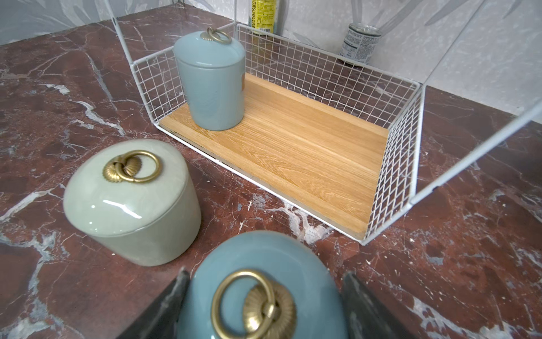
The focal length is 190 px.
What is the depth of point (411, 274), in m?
0.188
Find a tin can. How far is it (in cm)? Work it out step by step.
Pixel: (362, 38)
Edges: (345, 37), (374, 47)
Apparent span = sqrt((374 - 345)^2 + (47 - 37)^2) = 31 px
Actual span ≈ 6.8 cm
Depth = focal length * actual span / apparent span = 190 * 6.8 / 31 = 41.7 cm
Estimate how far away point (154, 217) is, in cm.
11.9
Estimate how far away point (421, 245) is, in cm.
20.7
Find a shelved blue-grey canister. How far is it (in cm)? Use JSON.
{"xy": [209, 54], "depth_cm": 20.5}
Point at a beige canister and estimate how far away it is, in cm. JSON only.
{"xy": [130, 199], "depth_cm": 11.5}
